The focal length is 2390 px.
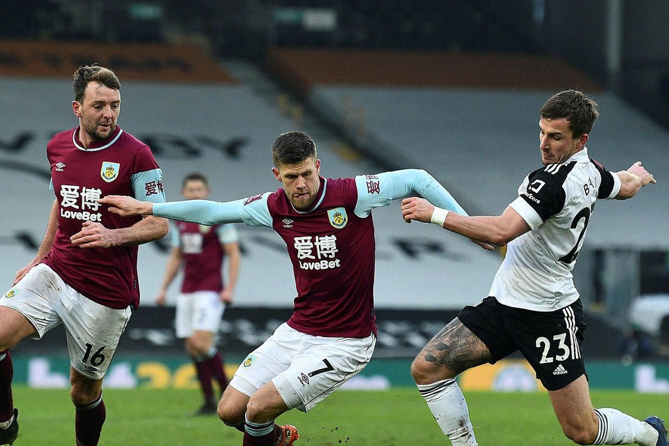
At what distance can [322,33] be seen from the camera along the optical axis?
58991mm

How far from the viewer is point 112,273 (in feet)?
45.9

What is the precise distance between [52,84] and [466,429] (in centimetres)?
4180

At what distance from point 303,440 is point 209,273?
4985 mm

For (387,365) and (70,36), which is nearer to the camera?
(387,365)

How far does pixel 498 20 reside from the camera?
208ft

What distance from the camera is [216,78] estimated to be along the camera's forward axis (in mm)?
57063

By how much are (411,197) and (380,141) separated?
39.3 metres

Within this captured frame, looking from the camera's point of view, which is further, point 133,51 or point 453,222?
point 133,51

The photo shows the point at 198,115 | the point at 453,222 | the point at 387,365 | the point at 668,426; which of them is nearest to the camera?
the point at 453,222

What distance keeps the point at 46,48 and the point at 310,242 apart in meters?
44.0

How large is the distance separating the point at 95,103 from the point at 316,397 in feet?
7.11

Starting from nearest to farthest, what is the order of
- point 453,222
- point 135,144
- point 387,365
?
point 453,222, point 135,144, point 387,365

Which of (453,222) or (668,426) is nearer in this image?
(453,222)

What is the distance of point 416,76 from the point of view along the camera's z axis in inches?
2282

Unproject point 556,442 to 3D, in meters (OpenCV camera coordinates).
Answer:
(1.87, 1.86, 20.19)

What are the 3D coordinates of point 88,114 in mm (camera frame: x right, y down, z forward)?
(-1409, -623, 13747)

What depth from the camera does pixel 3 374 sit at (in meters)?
13.8

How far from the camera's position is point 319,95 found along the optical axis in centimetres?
5513

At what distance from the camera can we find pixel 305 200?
12741mm

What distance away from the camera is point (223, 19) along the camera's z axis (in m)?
61.6

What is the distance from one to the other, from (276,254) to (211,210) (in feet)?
102

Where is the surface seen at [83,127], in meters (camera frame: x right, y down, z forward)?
(-1.46, -0.55, 13.93)
